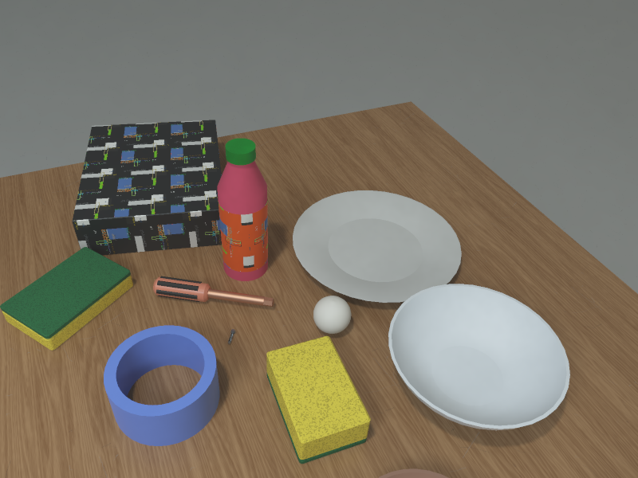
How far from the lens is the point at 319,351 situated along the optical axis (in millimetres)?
535

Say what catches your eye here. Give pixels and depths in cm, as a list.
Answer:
- plate [376,245]: 70.4 cm
- bowl [478,357]: 58.2 cm

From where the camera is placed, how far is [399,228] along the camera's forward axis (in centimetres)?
73.2

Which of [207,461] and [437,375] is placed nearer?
[207,461]

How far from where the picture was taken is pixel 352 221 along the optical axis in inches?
29.07

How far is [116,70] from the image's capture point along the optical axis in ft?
9.833

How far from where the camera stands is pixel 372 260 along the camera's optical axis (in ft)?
2.241

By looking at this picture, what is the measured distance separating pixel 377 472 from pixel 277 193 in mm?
409

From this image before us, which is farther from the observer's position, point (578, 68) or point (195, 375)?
point (578, 68)

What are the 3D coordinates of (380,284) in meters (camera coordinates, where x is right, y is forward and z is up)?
(0.070, 0.649, -0.053)

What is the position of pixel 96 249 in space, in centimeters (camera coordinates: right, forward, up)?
(-26.2, 66.4, -1.3)

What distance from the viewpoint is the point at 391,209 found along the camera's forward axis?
750mm

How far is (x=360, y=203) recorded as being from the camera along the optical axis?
29.71 inches

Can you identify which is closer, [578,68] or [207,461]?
[207,461]

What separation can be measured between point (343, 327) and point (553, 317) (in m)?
0.243

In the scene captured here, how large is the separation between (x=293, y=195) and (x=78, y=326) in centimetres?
32.7

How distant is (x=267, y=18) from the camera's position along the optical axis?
3671 mm

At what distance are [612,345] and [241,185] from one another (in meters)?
0.431
